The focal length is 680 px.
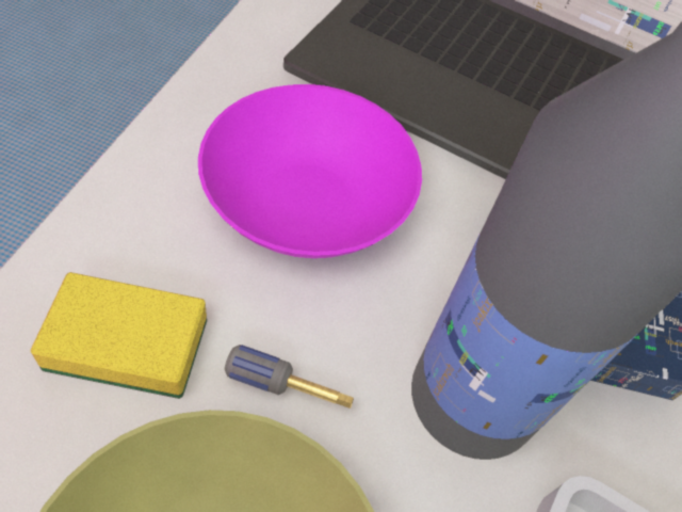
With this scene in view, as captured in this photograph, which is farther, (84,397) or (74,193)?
(74,193)

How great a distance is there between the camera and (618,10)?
64.8cm

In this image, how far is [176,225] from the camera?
1.666 feet

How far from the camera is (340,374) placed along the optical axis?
1.496 feet

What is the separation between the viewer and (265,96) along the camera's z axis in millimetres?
533

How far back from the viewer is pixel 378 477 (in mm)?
421

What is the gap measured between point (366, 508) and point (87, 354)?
7.46 inches

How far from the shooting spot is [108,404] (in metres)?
0.427

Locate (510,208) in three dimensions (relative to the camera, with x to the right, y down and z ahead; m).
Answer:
(0.071, -0.020, 0.283)

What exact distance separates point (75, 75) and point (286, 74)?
3.261ft

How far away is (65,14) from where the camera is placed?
1540 millimetres

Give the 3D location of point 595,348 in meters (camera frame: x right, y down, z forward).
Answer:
(0.113, 0.041, 0.304)

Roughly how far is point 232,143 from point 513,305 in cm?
29.4

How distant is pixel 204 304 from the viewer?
443mm

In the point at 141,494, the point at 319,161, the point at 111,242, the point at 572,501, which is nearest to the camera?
the point at 141,494

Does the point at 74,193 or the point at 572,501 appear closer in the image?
the point at 572,501

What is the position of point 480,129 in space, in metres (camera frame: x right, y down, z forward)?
(0.119, -0.108, 0.585)

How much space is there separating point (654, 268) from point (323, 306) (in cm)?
26.9

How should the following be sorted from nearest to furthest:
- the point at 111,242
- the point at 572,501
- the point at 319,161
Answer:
the point at 572,501 < the point at 111,242 < the point at 319,161

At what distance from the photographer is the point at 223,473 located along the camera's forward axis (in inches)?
15.56

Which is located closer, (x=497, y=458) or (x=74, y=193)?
(x=497, y=458)

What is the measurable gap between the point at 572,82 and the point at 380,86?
7.20 inches

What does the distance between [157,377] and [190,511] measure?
0.263 feet
